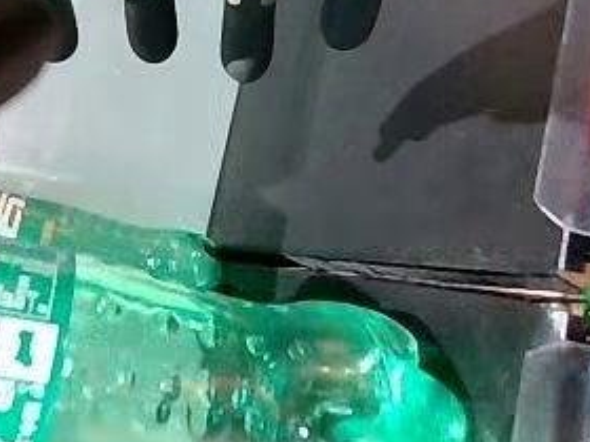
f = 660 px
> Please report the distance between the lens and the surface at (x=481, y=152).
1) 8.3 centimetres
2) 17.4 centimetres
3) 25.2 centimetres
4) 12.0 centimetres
2
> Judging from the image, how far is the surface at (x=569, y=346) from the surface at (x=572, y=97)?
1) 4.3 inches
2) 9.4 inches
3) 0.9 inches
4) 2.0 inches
4
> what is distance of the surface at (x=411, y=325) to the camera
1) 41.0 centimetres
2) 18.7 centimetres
2
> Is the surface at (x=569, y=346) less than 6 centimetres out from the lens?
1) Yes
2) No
2
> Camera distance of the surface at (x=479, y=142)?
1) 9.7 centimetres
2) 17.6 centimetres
2
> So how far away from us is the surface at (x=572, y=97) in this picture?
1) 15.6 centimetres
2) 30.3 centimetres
1
